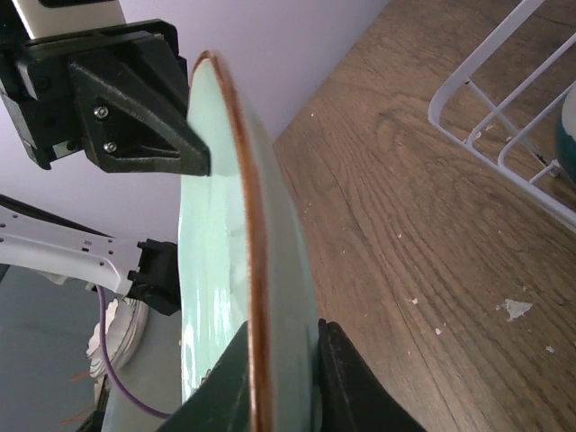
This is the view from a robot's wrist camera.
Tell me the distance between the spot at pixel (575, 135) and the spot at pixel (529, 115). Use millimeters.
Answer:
120 millimeters.
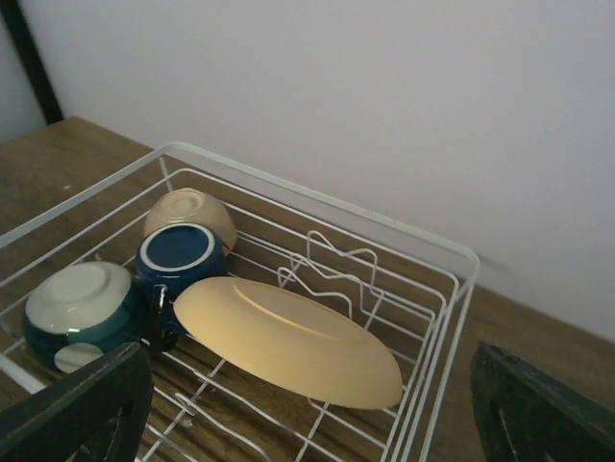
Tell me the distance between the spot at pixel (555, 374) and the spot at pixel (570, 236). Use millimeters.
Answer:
151 millimeters.
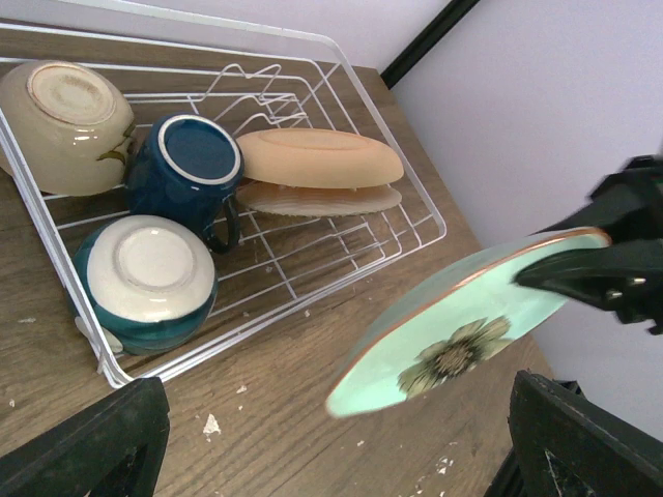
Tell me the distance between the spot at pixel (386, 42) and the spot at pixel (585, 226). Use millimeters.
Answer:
663 millimeters.
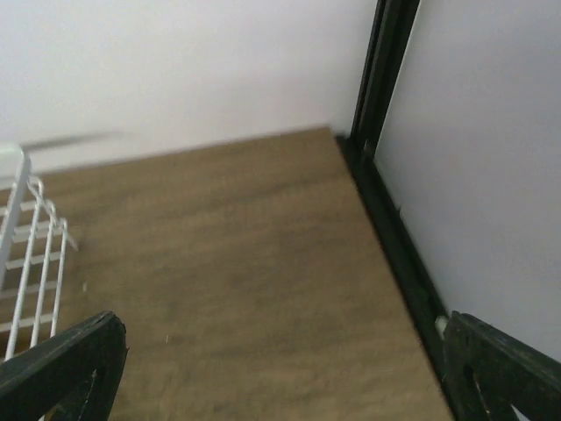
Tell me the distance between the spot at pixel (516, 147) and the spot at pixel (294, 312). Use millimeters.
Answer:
219 millimeters.
